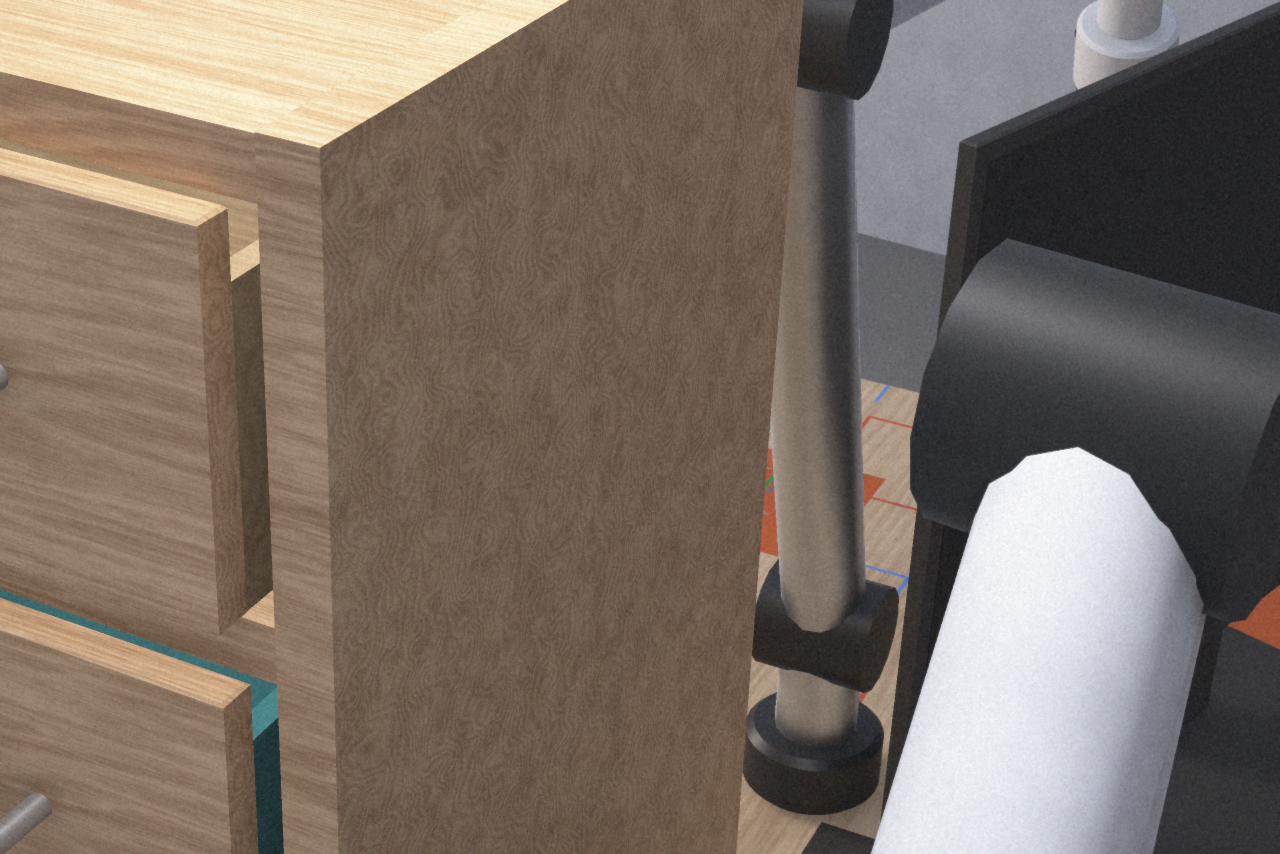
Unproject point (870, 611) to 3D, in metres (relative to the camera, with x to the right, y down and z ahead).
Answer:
(0.114, 0.091, 1.153)

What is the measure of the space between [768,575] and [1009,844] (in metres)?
0.744

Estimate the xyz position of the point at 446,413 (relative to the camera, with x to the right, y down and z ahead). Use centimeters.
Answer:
(-5.0, -0.4, 60.9)

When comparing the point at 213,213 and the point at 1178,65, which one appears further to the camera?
the point at 1178,65

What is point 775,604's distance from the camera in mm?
1166

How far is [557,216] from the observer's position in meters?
0.640

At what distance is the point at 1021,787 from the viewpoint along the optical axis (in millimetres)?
435

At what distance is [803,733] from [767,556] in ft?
0.784

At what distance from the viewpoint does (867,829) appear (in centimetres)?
119.4

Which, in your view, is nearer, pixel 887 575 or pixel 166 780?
pixel 166 780

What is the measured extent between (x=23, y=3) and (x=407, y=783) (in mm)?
231

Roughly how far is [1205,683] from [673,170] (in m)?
0.671

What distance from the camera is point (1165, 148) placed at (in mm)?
980

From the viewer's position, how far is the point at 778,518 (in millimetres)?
1121

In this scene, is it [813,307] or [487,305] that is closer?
[487,305]

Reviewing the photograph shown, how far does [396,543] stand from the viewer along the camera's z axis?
60.1cm

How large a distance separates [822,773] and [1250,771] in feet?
0.771

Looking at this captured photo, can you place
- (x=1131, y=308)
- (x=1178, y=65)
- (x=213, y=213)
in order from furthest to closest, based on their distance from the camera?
(x=1178, y=65) > (x=213, y=213) > (x=1131, y=308)

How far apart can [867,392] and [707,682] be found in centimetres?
77.2

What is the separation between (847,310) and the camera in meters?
1.015

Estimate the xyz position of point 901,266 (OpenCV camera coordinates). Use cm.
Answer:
(39.6, -24.3, 354.3)

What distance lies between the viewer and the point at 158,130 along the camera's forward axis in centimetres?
53.8

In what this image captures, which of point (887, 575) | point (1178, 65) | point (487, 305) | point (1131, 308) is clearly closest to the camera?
point (1131, 308)
